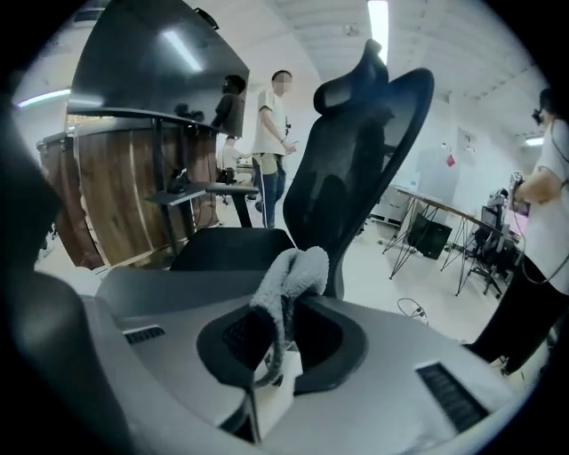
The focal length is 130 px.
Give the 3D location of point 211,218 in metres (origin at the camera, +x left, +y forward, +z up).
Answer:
(0.660, 1.118, 0.070)

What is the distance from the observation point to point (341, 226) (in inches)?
9.43

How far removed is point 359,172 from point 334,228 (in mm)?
120

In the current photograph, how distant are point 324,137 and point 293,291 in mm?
480

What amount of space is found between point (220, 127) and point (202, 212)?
2.253ft

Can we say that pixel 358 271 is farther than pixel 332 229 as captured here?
Yes

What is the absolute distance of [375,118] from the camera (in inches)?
8.00

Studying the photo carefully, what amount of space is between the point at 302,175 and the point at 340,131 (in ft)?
0.69

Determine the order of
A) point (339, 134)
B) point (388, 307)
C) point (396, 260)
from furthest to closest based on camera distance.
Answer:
1. point (396, 260)
2. point (388, 307)
3. point (339, 134)

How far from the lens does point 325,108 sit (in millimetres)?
377

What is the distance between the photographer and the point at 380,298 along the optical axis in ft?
2.68

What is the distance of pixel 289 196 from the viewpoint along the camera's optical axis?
0.57m

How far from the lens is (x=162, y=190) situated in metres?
0.59

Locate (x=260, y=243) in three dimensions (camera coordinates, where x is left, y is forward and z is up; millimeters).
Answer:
(101, 565, -77)

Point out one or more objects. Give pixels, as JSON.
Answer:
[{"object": "grey cloth", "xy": [290, 275]}]

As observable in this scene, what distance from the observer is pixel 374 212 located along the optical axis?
2106mm

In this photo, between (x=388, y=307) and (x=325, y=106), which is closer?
(x=325, y=106)

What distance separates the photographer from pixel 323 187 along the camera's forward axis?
1.145ft
